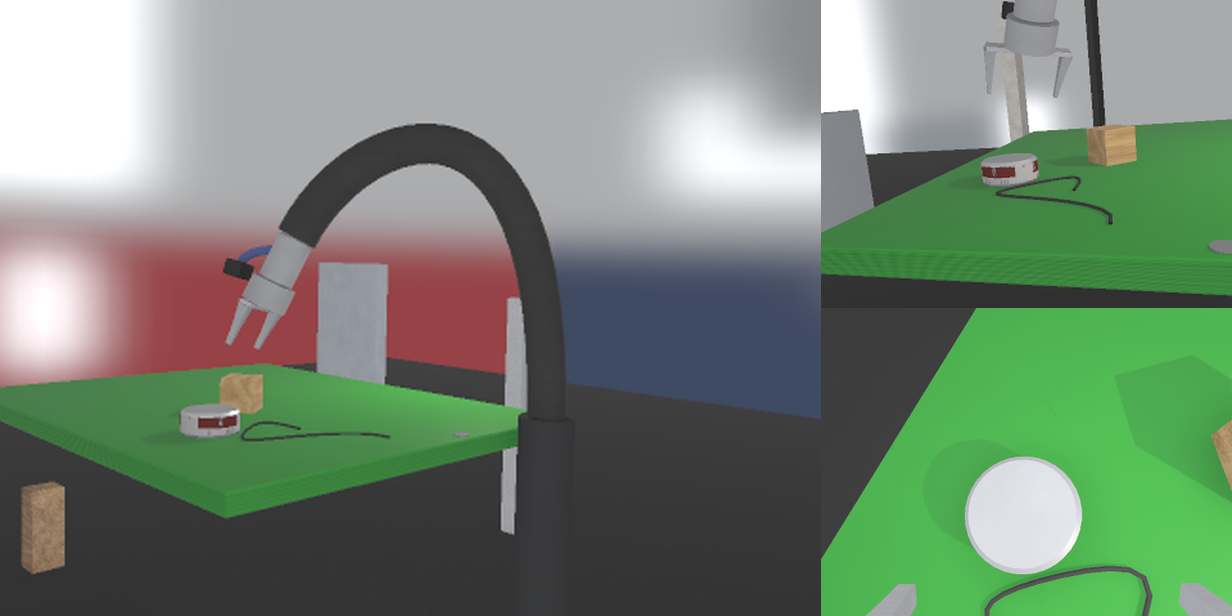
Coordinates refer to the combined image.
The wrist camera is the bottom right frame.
The gripper's remaining advance to be level with the can is 0.101 meters.
Laterally, the can lies away from the gripper tips by 0.005 meters left.
